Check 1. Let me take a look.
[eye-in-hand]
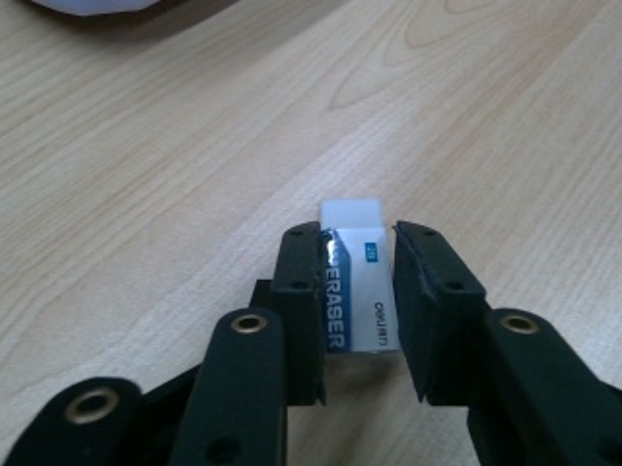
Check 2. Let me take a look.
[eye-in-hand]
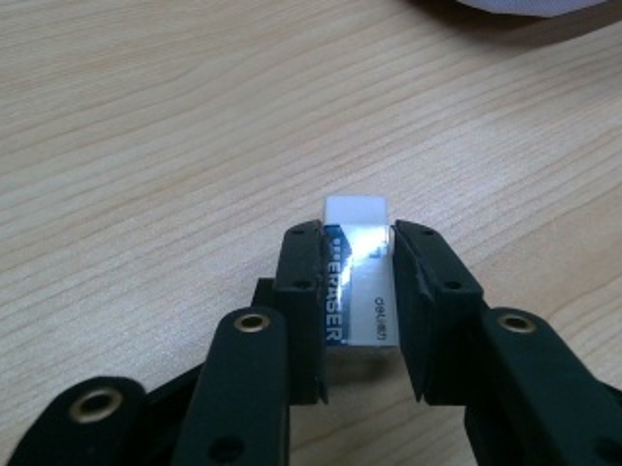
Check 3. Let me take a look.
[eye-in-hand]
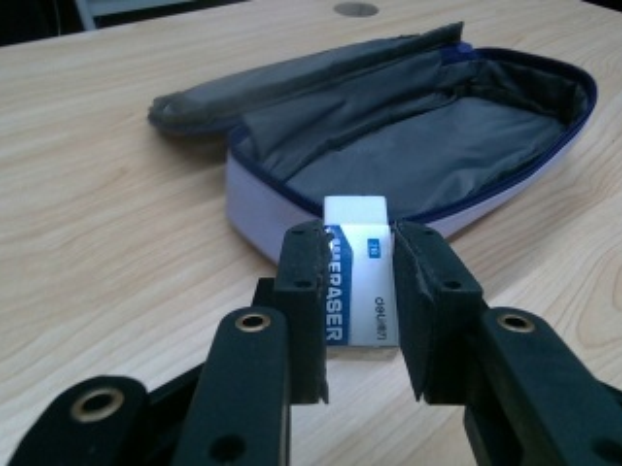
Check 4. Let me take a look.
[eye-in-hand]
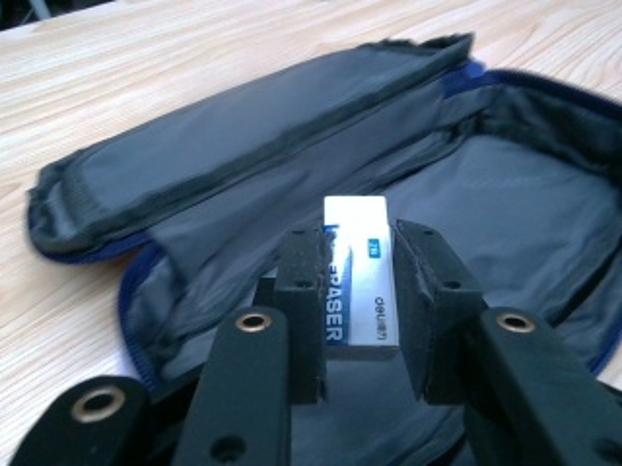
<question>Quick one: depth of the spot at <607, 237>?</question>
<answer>16.6 cm</answer>
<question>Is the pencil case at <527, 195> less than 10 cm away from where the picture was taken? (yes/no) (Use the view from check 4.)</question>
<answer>no</answer>
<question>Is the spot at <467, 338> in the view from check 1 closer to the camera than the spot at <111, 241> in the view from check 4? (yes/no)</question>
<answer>yes</answer>
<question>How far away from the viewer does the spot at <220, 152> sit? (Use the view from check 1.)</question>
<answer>13.9 cm</answer>
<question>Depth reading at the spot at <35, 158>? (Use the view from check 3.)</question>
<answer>26.1 cm</answer>
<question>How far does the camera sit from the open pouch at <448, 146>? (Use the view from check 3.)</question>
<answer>25.7 cm</answer>
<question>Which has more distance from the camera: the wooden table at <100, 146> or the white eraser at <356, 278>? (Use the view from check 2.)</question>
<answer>the wooden table</answer>
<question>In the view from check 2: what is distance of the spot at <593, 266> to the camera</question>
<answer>11.6 cm</answer>
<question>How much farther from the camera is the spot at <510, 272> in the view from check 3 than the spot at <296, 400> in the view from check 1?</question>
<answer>12.5 cm</answer>
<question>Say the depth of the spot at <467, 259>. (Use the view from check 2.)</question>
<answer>11.8 cm</answer>
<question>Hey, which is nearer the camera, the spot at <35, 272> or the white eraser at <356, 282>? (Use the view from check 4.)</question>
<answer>the white eraser at <356, 282></answer>
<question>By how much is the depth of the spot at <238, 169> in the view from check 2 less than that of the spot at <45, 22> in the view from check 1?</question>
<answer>3.7 cm</answer>
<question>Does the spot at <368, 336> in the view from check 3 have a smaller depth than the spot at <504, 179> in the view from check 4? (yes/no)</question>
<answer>yes</answer>
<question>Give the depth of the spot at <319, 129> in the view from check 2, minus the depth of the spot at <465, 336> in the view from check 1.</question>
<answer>7.2 cm</answer>
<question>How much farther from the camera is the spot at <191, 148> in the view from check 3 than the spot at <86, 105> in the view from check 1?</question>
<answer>12.1 cm</answer>
